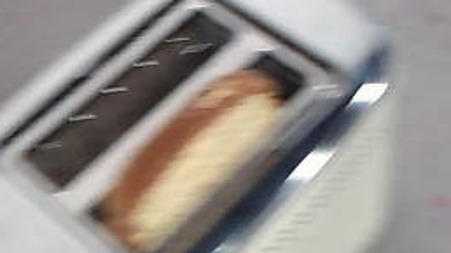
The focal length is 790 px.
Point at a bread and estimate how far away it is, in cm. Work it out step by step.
Location: (222, 126)
Edges: (115, 233), (269, 79)
Size in pixels = sqrt((269 - 115)**2 + (233 - 79)**2) = 218 px
Actual size ~ 10.6 cm
Depth = focal length * actual size / size in pixels = 790 * 10.6 / 218 = 38.4 cm
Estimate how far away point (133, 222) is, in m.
0.378
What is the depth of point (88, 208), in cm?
39.5
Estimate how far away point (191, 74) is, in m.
0.457
